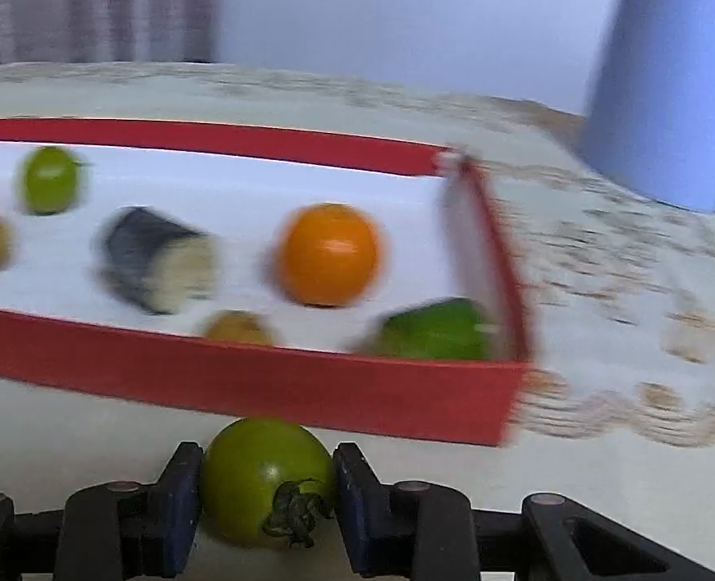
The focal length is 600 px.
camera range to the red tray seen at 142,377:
17.5 centimeters.
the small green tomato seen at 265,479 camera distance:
11.9 centimeters.
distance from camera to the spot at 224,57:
127.6 centimeters.
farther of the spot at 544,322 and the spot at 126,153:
The spot at 126,153.
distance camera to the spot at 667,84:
40.9 centimeters.
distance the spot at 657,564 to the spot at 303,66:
124.1 centimeters.
